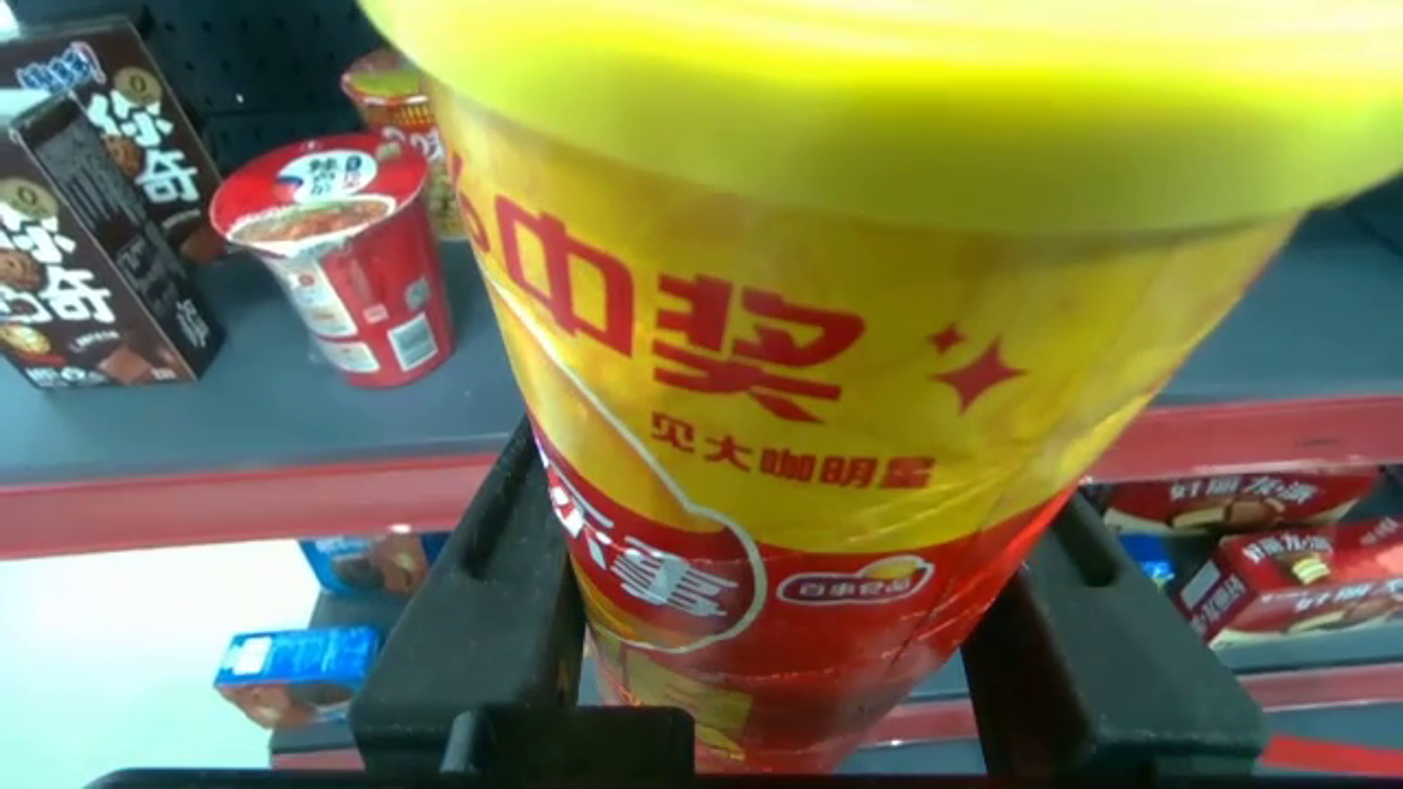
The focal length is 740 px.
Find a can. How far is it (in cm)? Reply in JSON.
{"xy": [318, 207], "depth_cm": 32.6}
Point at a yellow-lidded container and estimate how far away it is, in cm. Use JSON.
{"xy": [873, 229], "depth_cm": 3.9}
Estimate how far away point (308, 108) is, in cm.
51.1
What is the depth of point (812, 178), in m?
0.04
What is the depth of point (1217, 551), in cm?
66.7
